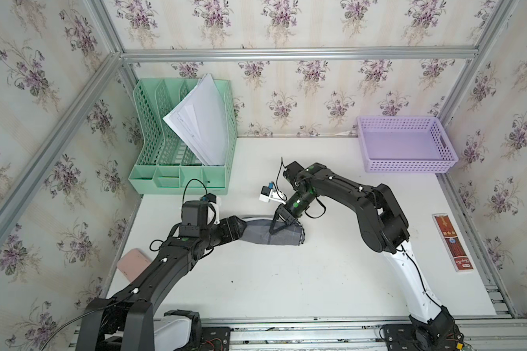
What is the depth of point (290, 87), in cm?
110.3
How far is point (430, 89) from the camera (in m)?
1.108
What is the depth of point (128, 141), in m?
1.053
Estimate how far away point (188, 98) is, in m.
0.948
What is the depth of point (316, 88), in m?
1.106
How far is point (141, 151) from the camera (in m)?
1.066
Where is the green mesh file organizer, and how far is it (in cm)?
(170, 164), 112.6 cm
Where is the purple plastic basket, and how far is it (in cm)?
(389, 144), 123.5 cm
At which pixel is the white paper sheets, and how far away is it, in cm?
(198, 118), 97.0 cm
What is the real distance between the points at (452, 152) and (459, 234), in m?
0.312
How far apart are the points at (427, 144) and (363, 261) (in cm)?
62.2
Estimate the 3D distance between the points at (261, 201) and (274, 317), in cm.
32.9
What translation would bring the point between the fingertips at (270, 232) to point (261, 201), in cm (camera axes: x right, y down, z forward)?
-2.7, -10.0, -0.6
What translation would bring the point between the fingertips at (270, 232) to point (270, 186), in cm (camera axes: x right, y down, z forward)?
0.0, -14.4, 0.1
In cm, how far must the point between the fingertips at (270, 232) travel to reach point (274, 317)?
23.7
